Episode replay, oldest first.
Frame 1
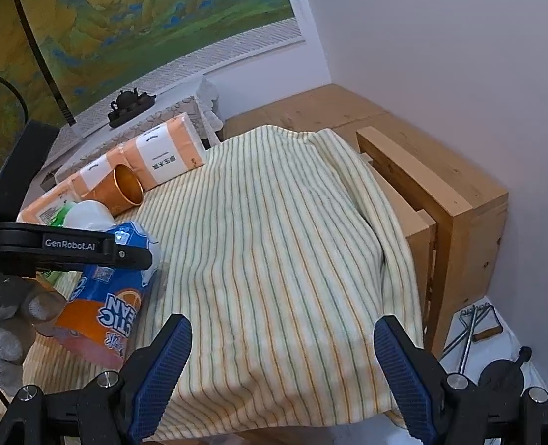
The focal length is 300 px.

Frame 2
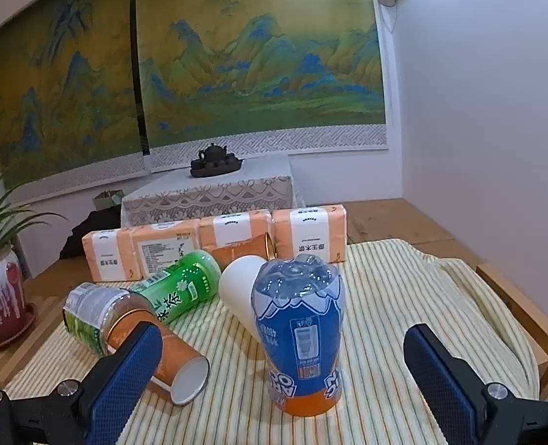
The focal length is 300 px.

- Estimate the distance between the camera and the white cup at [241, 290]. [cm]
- approx. 31.0 cm
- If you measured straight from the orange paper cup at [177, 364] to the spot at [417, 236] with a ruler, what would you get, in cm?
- approx. 127.6 cm
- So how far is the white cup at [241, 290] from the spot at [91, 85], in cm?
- approx. 200.8 cm
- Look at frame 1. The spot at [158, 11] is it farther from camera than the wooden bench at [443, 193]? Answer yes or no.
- yes
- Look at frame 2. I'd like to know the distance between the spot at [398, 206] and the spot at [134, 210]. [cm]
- approx. 142.4 cm
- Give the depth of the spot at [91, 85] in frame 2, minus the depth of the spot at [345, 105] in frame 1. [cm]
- 23.9 cm
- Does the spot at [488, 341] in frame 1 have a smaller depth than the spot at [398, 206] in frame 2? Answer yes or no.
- yes
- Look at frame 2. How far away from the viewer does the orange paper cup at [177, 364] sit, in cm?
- approx. 22.0 cm
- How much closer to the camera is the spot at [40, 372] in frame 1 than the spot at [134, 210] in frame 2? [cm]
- 93.7 cm
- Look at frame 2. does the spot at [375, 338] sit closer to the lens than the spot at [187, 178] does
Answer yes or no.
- yes
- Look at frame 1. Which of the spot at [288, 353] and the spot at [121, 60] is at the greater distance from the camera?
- the spot at [121, 60]
